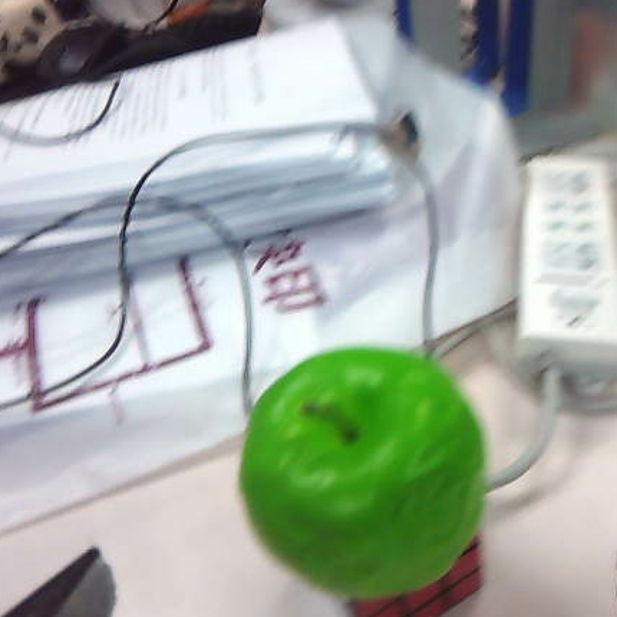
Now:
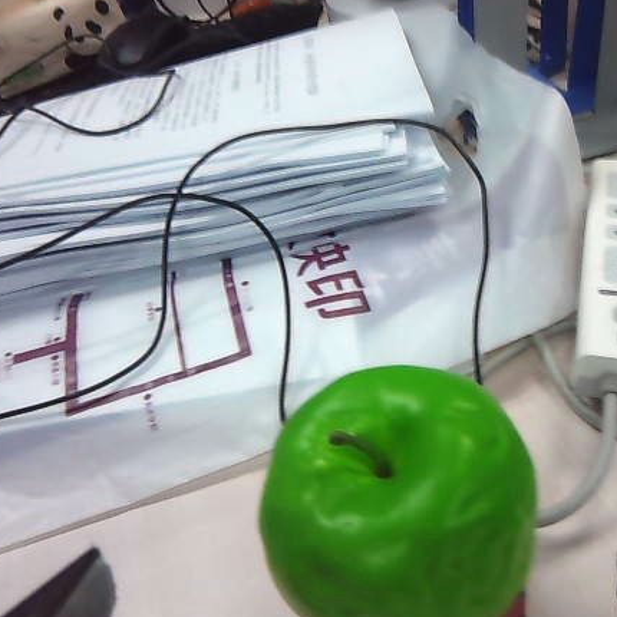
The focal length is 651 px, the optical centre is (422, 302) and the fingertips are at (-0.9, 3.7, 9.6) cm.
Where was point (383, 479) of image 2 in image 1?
[350, 442]
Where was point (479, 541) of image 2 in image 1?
[436, 488]
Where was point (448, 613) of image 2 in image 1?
[412, 551]
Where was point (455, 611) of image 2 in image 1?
[418, 549]
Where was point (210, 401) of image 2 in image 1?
[174, 392]
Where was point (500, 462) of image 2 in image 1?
[452, 422]
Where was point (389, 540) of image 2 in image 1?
[358, 491]
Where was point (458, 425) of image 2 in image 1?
[415, 393]
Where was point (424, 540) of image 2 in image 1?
[388, 489]
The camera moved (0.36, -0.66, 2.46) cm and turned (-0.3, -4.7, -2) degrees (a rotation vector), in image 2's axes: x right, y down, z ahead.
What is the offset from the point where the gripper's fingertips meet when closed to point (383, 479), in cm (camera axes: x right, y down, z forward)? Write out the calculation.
In image 1: (350, 442)
Lens distortion: small
Without the rotation = (350, 442) rotated by (0.3, 4.7, 2) degrees = (399, 436)
Disparity in y = 436 - 479 = -43 px
Pixels from centre = 436 - 302 = 134 px
Depth = (focal length * move down - pixels from centre * move ahead) / disparity = (651 * (-0.66) - 134 * 2.46) / (-43) = (-429.66 - 329.64) / (-43) = -759.3 / (-43) = 17.7 cm
Right of the camera = (x - centre x) * depth / focal length = (383 - 422) * 17.7 / 651 = -1.1 cm
Down from the camera = (y - centre y) * depth / focal length = (479 - 302) * 17.7 / 651 = 4.8 cm
Offset = (right, down, depth) - fingertips = (-1.1, 4.8, 17.7) - (-0.9, 3.7, 9.6) = (-0.2, 1.1, 8.1) cm
Would closing now pinch that exact spot? no
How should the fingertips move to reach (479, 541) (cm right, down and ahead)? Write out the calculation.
In image 1: (436, 488)
Lens distortion: small
Without the rotation = (436, 488) rotated by (0.3, 4.7, 2) degrees = (483, 486)
Disparity in y = 486 - 541 = -55 px
Pixels from centre = 486 - 302 = 184 px
Depth = (focal length * move down - pixels from centre * move ahead) / disparity = (651 * (-0.66) - 184 * 2.46) / (-55) = (-429.66 - 452.64) / (-55) = -882.3 / (-55) = 16.0 cm
Right of the camera = (x - centre x) * depth / focal length = (479 - 422) * 16.0 / 651 = 1.4 cm
Down from the camera = (y - centre y) * depth / focal length = (541 - 302) * 16.0 / 651 = 5.9 cm
Offset = (right, down, depth) - fingertips = (1.4, 5.9, 16.0) - (-0.9, 3.7, 9.6) = (2.3, 2.2, 6.4) cm
Would closing now pinch that exact spot? no
